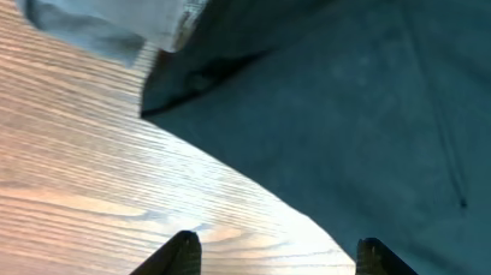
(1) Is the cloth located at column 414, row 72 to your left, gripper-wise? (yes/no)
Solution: No.
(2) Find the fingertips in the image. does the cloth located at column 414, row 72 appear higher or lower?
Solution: Higher.
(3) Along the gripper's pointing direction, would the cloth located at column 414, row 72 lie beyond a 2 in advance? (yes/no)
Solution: Yes.
